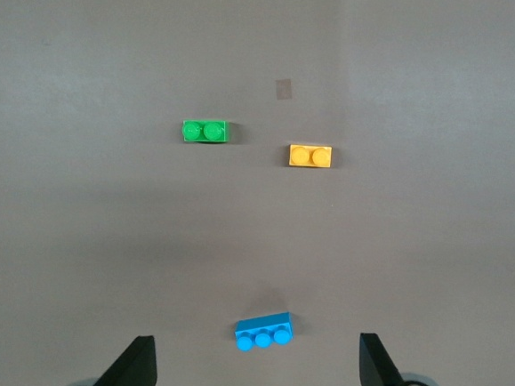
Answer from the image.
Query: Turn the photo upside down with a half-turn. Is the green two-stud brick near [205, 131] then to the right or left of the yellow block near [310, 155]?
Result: right
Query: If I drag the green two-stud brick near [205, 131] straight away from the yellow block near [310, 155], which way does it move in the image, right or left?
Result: left
